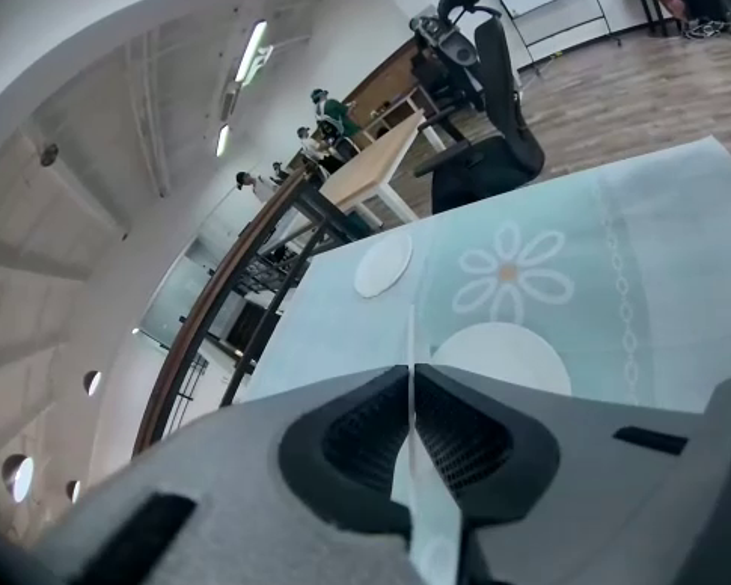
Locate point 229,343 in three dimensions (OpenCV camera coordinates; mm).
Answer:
(-3442, 1340, 5597)

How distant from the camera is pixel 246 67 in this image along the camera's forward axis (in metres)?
2.320

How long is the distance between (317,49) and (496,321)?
17.261ft

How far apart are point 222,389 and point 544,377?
19.832 ft

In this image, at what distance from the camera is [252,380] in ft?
2.094

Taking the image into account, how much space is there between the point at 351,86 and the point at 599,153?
4341mm

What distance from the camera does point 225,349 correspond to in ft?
16.684

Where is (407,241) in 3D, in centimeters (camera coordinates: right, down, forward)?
(7.9, -9.6, 42.2)

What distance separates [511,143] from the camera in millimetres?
646

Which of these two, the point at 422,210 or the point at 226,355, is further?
the point at 226,355

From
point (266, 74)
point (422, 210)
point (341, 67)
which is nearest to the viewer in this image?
point (422, 210)

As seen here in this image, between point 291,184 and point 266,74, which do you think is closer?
point 291,184

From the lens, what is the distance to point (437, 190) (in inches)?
41.67

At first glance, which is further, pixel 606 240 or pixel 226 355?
pixel 226 355

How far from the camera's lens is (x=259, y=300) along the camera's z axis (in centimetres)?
516.8

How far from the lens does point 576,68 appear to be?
3.753 ft

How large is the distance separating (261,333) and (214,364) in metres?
4.116

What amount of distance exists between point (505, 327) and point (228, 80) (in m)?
5.207

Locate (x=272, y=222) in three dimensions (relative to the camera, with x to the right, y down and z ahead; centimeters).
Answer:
(-35.8, -25.3, 82.3)

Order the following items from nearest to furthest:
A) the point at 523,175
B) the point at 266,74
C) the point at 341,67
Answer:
the point at 523,175 → the point at 341,67 → the point at 266,74

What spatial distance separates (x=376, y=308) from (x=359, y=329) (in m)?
0.046

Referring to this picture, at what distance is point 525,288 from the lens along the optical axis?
21.0cm

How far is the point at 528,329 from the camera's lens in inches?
7.45
